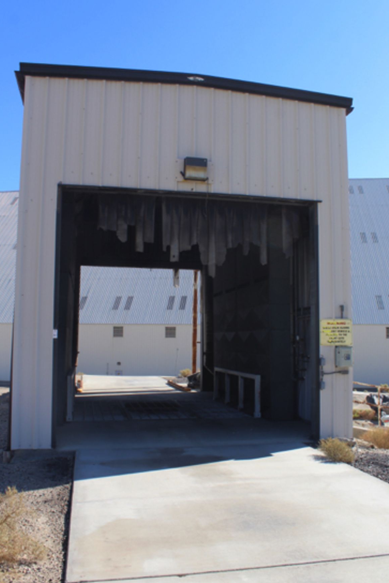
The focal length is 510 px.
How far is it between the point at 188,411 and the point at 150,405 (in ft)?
5.90

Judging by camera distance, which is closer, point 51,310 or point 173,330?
point 51,310

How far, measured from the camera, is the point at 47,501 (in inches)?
206

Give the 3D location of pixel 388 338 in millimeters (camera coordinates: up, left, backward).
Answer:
(-2550, -10523, -27516)

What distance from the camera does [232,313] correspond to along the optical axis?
13767 millimetres

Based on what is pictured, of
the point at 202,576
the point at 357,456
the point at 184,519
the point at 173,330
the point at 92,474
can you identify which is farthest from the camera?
the point at 173,330

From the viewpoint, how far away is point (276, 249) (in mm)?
10860

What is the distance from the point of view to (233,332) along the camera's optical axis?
13592 mm

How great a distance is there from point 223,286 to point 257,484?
9251 millimetres

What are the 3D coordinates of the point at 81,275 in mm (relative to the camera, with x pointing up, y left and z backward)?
(1119, 8035, -36126)

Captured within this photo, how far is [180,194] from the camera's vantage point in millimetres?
8050

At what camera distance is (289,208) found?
31.4ft

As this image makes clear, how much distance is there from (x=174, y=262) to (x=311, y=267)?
25.4 ft

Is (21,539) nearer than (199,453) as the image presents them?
Yes

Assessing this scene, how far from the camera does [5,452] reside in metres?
6.97

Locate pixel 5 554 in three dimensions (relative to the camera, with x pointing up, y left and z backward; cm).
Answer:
(-190, 136, -365)

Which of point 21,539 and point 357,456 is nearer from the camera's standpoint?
point 21,539

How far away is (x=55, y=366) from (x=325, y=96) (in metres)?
6.24

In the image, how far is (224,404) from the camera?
43.7 ft

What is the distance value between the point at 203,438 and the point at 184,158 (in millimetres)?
4588

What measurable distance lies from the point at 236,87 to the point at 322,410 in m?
5.39

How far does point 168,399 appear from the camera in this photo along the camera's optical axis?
15.0 meters

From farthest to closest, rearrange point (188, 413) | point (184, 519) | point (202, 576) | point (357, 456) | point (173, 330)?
point (173, 330) > point (188, 413) > point (357, 456) > point (184, 519) > point (202, 576)
